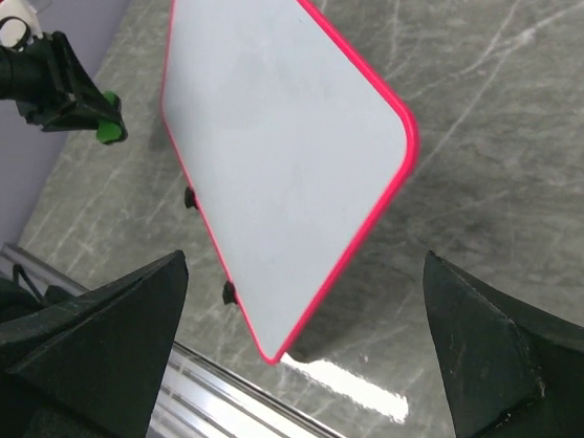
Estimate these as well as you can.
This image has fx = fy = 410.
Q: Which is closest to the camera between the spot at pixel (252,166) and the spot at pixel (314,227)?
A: the spot at pixel (314,227)
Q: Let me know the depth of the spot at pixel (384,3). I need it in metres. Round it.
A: about 0.50 m
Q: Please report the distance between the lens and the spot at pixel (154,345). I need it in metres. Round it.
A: about 0.12 m
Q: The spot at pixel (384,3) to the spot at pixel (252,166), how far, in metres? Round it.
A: about 0.29 m
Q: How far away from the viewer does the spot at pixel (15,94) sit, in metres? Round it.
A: about 0.47 m
